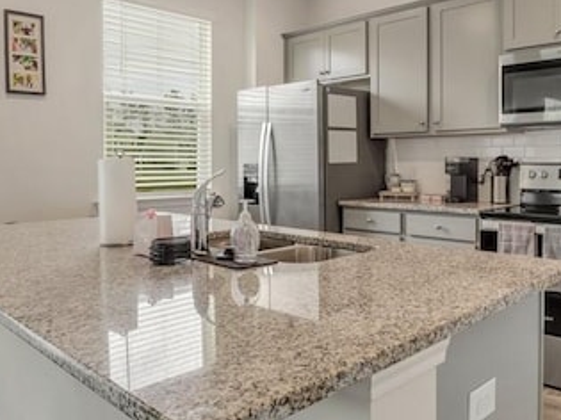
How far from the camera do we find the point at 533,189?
11.0ft

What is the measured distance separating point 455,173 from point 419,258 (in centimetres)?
223

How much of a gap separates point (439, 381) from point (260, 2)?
393 centimetres

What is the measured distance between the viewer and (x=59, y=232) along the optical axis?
7.60ft

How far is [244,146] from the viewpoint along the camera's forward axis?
14.1 ft

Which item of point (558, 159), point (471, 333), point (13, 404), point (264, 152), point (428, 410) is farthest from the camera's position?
point (264, 152)

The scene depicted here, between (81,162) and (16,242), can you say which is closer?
(16,242)

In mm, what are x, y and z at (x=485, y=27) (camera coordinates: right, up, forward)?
(1288, 1146, 3301)

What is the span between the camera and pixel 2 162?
346cm

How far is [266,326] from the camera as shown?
38.9 inches

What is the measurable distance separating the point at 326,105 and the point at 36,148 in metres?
1.87

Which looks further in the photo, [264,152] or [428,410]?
[264,152]

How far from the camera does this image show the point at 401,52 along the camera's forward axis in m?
3.77

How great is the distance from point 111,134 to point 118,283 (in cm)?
272

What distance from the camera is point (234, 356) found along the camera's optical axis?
0.84 meters

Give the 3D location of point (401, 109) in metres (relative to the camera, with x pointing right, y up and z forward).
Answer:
(0.86, 0.72, 3.81)

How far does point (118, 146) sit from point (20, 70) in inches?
30.6

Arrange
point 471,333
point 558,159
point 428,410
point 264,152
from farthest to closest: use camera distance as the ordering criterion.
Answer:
point 264,152 → point 558,159 → point 471,333 → point 428,410

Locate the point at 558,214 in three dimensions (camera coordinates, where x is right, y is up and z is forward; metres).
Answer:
(1.51, -0.02, 2.88)

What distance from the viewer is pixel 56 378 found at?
1928 mm

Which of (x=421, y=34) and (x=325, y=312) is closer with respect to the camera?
(x=325, y=312)

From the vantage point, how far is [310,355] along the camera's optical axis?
834mm

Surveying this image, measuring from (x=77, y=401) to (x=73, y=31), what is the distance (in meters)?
2.67
